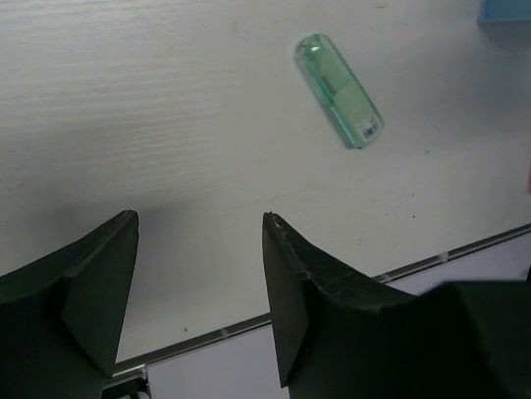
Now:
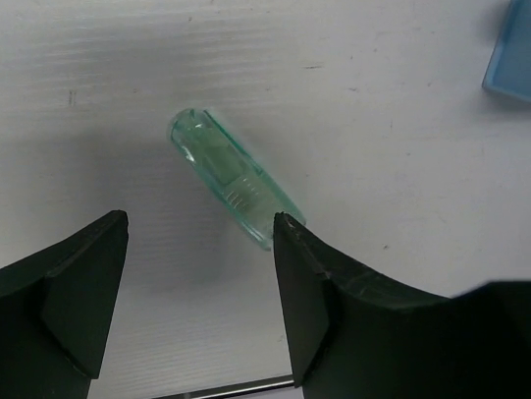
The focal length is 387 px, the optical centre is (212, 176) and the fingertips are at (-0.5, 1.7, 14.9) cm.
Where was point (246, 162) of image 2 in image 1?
[348, 74]
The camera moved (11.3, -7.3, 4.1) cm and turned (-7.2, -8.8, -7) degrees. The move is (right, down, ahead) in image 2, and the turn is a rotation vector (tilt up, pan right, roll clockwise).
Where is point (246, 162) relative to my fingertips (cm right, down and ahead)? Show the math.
Same point in image 1: (348, 74)
Lens distortion: small
Without the rotation = (348, 74) rotated by (7.2, 8.8, 7) degrees = (443, 34)
Shift in x = 443 - 246 = 197 px
Pixels from centre = 443 - 212 = 231 px
Depth = (focal length * move right - pixels from centre * move ahead) / shift = (387 * 11.3 - 231 * 4.1) / 197 = (4373.1 - 947.1) / 197 = 3426 / 197 = 17.4 cm
Right of the camera = (x - centre x) * depth / focal length = (246 - 212) * 17.4 / 387 = 1.5 cm
Down from the camera = (y - centre y) * depth / focal length = (162 - 176) * 17.4 / 387 = -0.6 cm
Offset = (right, down, depth) - fingertips = (1.5, -0.6, 17.4) - (-0.5, 1.7, 14.9) = (2.0, -2.3, 2.5) cm
Is that point where the fingertips would close? no
